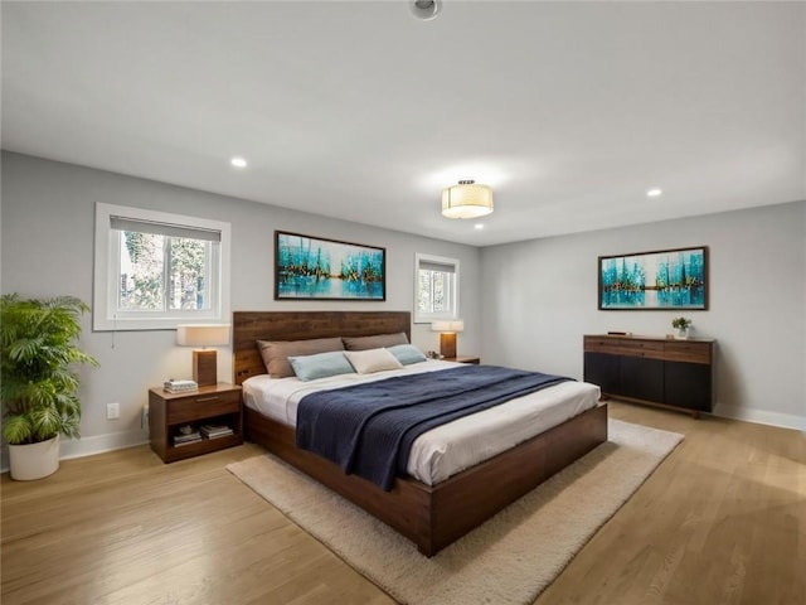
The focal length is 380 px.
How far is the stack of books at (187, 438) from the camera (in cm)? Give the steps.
Endpoints: (173, 439), (200, 433)
Real size: about 23.9 cm
Size in the image = sqrt((200 - 173)^2 + (439 - 433)^2) = 28 px
Distance from the camera = focal length * real size / size in the image = 380 * 23.9 / 28 = 324.4 cm
